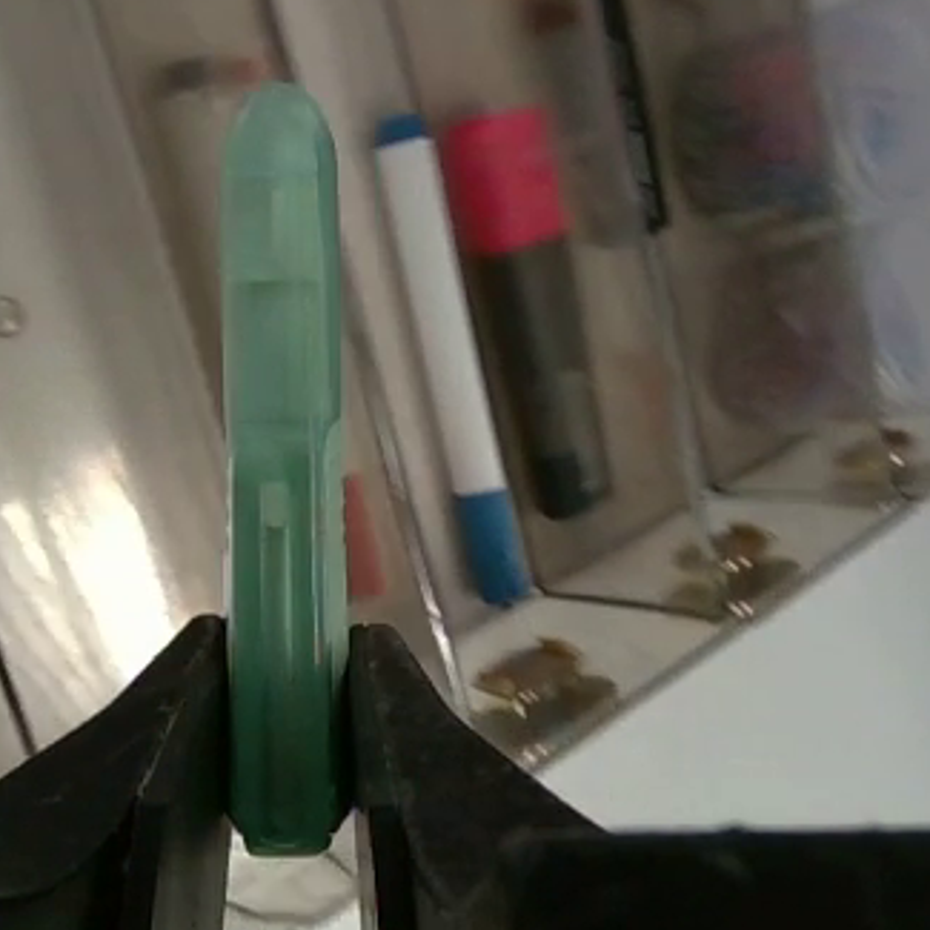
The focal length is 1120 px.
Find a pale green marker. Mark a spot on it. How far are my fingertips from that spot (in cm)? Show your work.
Where the fingertips would meet: pixel (293, 641), depth ≈ 14.9 cm
Pale green marker: pixel (281, 218), depth ≈ 11.6 cm
Forward = object depth − fingertip depth = 11.6 − 14.9 = -3.3 cm
Right of the fingertips ≈ 0.0 cm
Down from the fingertips ≈ -4.7 cm
Total distance = √(forward² + right² + down²) = √((-3.3)² + 0.0² + (-4.7)²) = 5.7 cm
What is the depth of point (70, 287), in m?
0.22
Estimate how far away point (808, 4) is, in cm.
28.6
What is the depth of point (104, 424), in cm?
22.8
